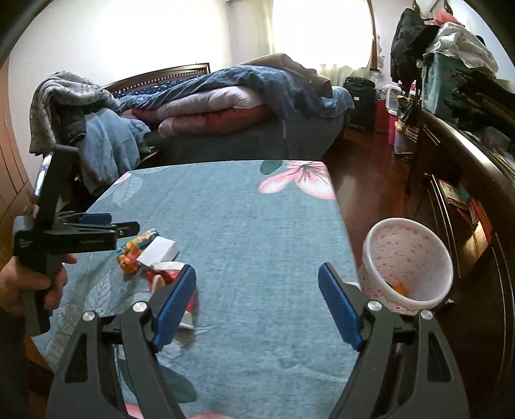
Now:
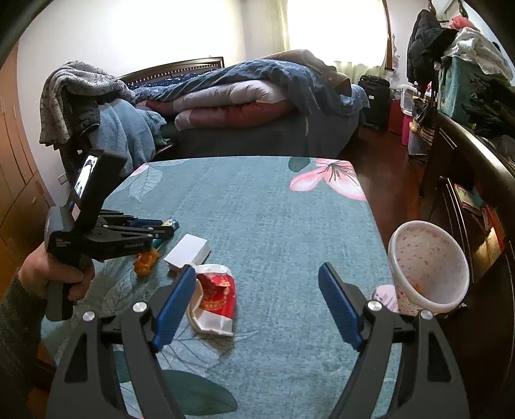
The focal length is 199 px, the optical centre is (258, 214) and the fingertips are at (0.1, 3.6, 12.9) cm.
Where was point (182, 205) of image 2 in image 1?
[157, 210]
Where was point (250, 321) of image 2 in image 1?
[210, 316]
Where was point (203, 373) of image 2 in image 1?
[167, 363]
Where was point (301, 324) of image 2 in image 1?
[258, 320]
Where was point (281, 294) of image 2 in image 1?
[239, 290]
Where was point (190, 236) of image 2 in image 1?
[159, 238]
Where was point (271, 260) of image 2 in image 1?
[233, 259]
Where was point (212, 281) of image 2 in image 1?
[172, 277]
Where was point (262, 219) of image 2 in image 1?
[229, 221]
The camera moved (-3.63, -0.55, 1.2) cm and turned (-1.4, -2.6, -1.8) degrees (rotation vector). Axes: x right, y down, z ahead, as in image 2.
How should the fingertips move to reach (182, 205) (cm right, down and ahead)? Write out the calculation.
Same point in image 1: (157, 210)
Lens distortion: too large to triangulate
Depth by eye ≈ 32.7 cm
Right of the camera ≈ -13.3 cm
Down from the camera ≈ -1.4 cm
From the fingertips = (right, down, depth) - fingertips = (-13.3, -1.4, 32.7) - (0.1, 3.6, 12.9) = (-13.4, -5.0, 19.8) cm
If I closed now, would that point be between the fingertips? no
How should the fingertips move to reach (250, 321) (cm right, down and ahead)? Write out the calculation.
Same point in image 1: (210, 316)
Lens distortion: too large to triangulate
Depth by eye ≈ 17.1 cm
Right of the camera ≈ -0.8 cm
Down from the camera ≈ 10.3 cm
From the fingertips = (right, down, depth) - fingertips = (-0.8, 10.3, 17.1) - (0.1, 3.6, 12.9) = (-0.9, 6.7, 4.2) cm
If I closed now, would that point be between the fingertips? no
